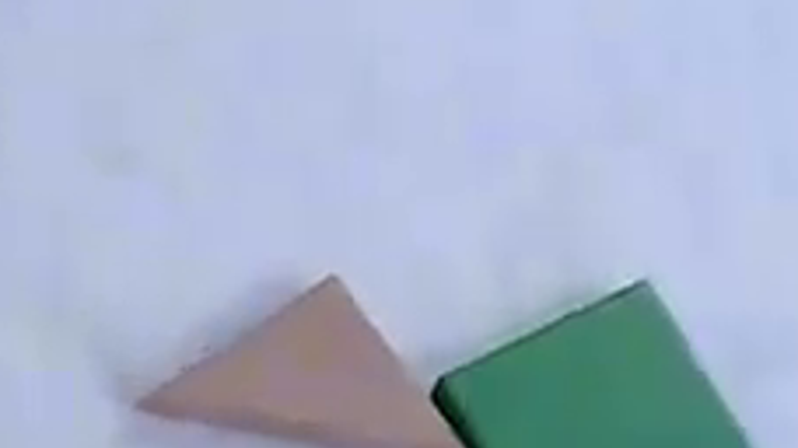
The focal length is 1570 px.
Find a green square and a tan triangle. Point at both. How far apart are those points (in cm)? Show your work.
Green square: pixel (603, 439), depth ≈ 22.2 cm
Tan triangle: pixel (313, 376), depth ≈ 22.3 cm
Gap in the image plane ≈ 4.2 cm
Depth gap = 22.3 - 22.2 = 0.1 cm
Distance = sqrt(gap in the image plane^2 + depth gap^2) = sqrt(4.2^2 + 0.1^2) = 4.2 cm
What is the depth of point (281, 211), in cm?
23.4
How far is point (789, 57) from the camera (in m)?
0.243
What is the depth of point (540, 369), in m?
0.224
